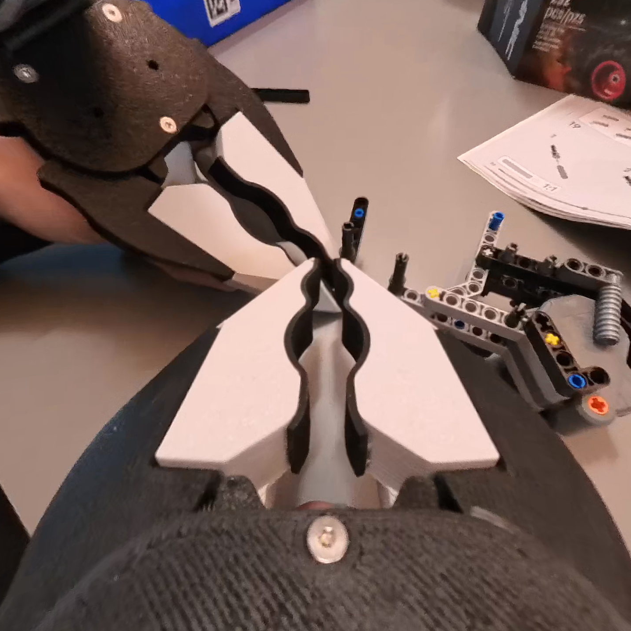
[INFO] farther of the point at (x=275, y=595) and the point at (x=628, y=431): The point at (x=628, y=431).
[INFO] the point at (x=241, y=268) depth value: 15.0 cm.
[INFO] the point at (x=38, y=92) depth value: 11.4 cm.
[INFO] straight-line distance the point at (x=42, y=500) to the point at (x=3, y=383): 6.6 cm.
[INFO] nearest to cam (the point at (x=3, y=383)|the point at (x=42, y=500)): The point at (x=42, y=500).
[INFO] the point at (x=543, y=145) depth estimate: 23.7 cm.
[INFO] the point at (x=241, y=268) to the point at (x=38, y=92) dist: 8.7 cm.
